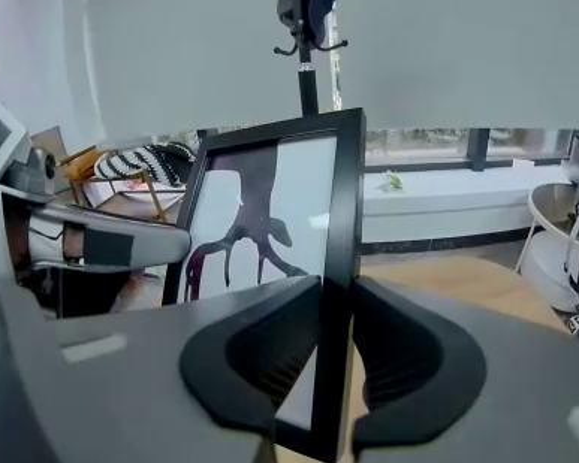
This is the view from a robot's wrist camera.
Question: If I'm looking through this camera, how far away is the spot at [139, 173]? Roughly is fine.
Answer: ~92 cm.

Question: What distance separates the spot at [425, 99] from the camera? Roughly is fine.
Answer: ~81 cm.

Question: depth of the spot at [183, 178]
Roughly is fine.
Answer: ~106 cm.

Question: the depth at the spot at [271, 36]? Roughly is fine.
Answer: ~82 cm.

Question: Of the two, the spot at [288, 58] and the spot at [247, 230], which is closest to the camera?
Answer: The spot at [247, 230].

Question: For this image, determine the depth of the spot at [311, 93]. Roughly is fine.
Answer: ~53 cm.

